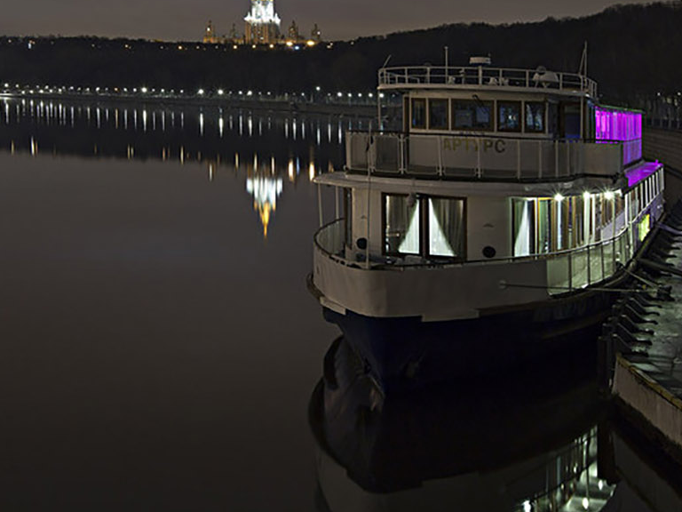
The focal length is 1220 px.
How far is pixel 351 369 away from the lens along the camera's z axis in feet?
77.5

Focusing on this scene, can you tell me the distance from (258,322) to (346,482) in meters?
11.1

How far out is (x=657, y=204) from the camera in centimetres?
3763

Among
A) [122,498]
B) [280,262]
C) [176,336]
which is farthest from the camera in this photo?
[280,262]

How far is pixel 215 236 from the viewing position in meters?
46.9

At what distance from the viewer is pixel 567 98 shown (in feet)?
78.2

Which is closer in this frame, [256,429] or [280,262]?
[256,429]

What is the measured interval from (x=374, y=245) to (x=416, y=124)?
2.48m

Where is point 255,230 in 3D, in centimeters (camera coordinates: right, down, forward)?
(-347, -103, 4930)

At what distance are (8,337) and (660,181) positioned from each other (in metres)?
21.7

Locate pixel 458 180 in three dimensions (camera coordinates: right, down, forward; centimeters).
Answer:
(214, -139, 2261)

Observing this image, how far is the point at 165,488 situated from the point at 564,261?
8.93 meters

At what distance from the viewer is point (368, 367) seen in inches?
867

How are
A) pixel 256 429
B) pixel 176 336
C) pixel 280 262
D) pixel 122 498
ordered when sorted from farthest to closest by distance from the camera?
pixel 280 262, pixel 176 336, pixel 256 429, pixel 122 498

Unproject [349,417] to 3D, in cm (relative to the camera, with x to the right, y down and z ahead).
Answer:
(14, 272, 2069)

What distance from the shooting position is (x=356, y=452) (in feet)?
62.9

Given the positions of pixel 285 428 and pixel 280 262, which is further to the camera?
pixel 280 262

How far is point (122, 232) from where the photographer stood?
48198 millimetres

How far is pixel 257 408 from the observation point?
21460 mm

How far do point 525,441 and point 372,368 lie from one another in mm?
2968

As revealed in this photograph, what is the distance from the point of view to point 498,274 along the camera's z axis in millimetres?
21262

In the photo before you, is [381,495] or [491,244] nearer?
[381,495]

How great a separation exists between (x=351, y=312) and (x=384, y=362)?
3.38 feet
